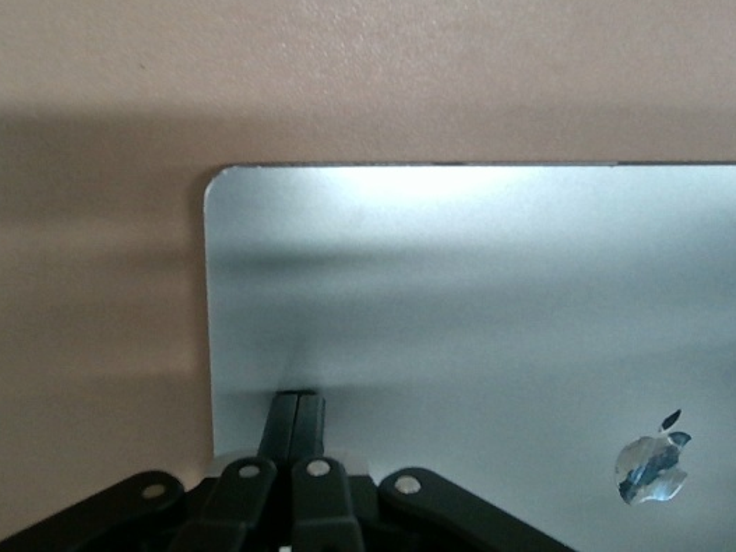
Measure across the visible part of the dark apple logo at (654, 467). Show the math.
Real span ≈ 3.0 cm
Edges: (618, 492), (685, 446)
Apparent span = √((685 - 618)² + (492 - 446)²) = 81 px
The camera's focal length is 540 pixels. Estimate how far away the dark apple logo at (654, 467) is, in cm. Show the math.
Distance = focal length · real span / apparent span = 540 · 3.0 / 81 = 20.0 cm
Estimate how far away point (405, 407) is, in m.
0.171
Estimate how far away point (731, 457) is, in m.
0.205
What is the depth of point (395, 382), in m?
0.168
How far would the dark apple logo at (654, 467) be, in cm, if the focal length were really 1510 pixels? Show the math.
Distance = focal length · real span / apparent span = 1510 · 3.0 / 81 = 55.9 cm
